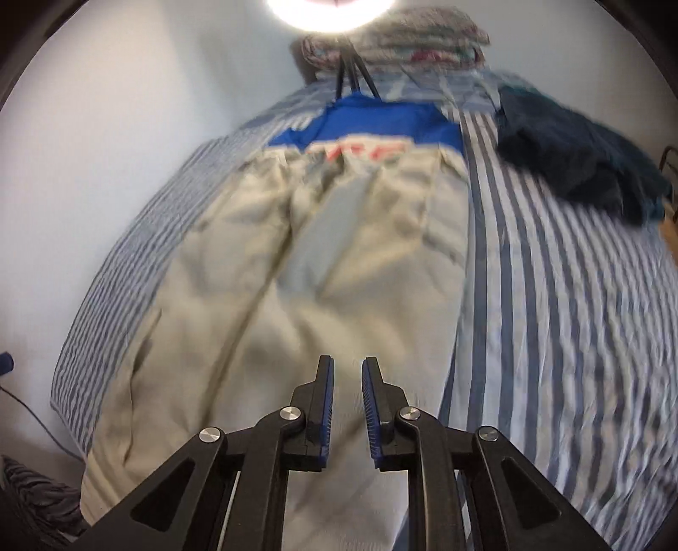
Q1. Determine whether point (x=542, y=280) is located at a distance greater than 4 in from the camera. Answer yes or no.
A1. yes

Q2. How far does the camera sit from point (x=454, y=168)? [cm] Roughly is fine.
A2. 24

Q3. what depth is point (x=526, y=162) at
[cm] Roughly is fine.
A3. 25

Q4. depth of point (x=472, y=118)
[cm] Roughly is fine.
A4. 36

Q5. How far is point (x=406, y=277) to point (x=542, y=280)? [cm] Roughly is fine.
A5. 13

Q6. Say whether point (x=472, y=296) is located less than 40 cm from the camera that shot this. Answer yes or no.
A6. yes

